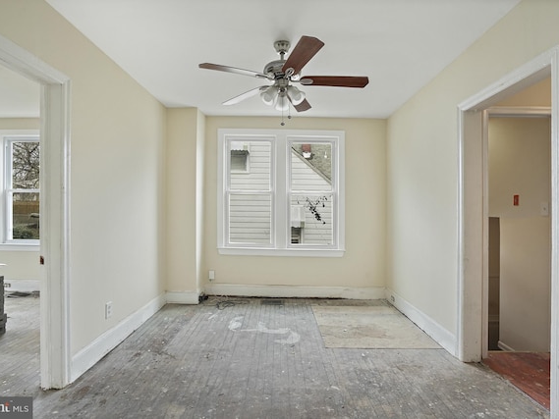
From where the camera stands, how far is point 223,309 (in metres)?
4.37

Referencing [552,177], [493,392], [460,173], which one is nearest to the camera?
[552,177]

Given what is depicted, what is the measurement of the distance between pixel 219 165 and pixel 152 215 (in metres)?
1.28

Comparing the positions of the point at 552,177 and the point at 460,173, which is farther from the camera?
the point at 460,173

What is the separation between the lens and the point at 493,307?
4637mm

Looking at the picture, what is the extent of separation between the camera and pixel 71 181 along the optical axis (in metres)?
2.50

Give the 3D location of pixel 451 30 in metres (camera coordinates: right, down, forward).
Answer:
(1.25, -1.30, 2.54)

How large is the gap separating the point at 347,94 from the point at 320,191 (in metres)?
1.54

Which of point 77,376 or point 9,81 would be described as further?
point 9,81

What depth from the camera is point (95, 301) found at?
2.85m

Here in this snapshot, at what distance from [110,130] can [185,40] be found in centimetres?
103

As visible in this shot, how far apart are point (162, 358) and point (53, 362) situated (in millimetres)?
808

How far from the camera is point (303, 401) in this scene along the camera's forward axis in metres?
2.30

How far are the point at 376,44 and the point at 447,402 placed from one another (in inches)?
104

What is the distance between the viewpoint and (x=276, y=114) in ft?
16.0

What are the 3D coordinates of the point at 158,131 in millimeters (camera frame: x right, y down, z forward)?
(-1488, -956, 4310)

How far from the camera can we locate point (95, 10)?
230 cm

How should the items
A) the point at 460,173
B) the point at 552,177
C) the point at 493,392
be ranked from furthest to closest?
the point at 460,173 > the point at 493,392 > the point at 552,177

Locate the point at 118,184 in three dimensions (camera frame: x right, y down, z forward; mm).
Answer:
(-1482, -226, 3219)

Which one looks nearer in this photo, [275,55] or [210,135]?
[275,55]

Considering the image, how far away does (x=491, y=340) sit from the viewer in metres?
4.47

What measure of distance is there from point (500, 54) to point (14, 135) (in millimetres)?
6172

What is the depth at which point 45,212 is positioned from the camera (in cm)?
241
